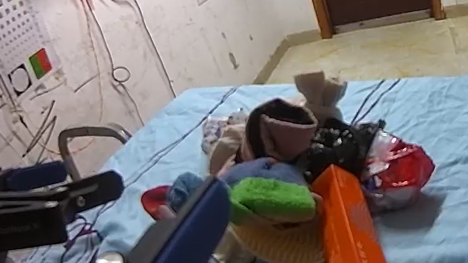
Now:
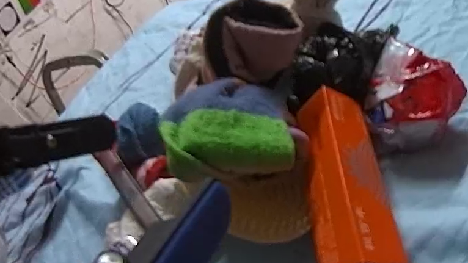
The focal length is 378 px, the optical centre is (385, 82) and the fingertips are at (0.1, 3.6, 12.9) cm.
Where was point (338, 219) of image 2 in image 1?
[345, 250]
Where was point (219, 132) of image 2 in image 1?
[263, 192]
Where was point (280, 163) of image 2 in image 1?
[304, 215]
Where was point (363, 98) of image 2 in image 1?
[359, 173]
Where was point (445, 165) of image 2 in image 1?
[419, 219]
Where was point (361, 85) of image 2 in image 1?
[358, 163]
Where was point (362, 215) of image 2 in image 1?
[361, 247]
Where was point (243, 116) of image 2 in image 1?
[279, 182]
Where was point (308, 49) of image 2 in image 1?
[319, 137]
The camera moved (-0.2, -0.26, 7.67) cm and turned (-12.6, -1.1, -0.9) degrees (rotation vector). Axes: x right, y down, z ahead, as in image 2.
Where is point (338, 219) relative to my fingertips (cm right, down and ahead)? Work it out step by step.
Same point in image 1: (345, 250)
Lens distortion: too large to triangulate
Depth ≈ 13.2 cm
Right of the camera ≈ -1.7 cm
Down from the camera ≈ 5.1 cm
From the fingertips = (right, down, depth) - fingertips = (-1.7, 5.1, 13.2) - (0.1, 3.6, 12.9) = (-1.8, 1.5, 0.3) cm
Would closing now pinch that exact spot? maybe
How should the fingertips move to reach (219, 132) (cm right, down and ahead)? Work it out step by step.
Same point in image 1: (263, 192)
Lens distortion: significant, but it mostly cancels in the depth
Without the rotation = (263, 192) rotated by (12.6, 1.1, 0.9) degrees = (274, 104)
Parallax in x = 274 - 219 = 55 px
Pixels from centre = 274 - 385 = -111 px
Depth = (focal length × move right - pixels from centre × move ahead) / parallax = (378 × (-0.2) - (-111) × 7.67) / 55 = (-75.6 - (-851.37)) / 55 = 775.77 / 55 = 14.1 cm
Right of the camera ≈ -6.7 cm
Down from the camera ≈ 2.0 cm
From the fingertips = (right, down, depth) - fingertips = (-6.7, 2.0, 14.1) - (0.1, 3.6, 12.9) = (-6.8, -1.6, 1.2) cm
Would closing now pinch that exact spot? no
